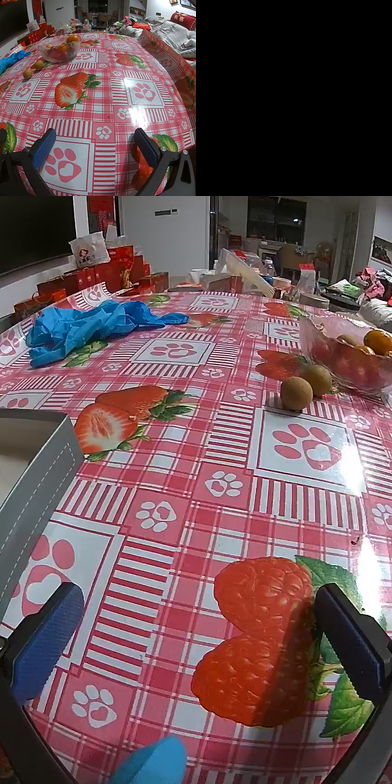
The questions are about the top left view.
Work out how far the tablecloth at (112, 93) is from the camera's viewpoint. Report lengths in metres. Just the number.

0.153

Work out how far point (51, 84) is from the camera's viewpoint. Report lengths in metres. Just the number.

0.167

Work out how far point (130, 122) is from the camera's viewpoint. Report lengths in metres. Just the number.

0.121

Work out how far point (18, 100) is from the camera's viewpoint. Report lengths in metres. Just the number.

0.142

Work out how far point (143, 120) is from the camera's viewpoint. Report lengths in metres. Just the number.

0.123

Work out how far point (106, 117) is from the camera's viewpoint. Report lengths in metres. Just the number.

0.126

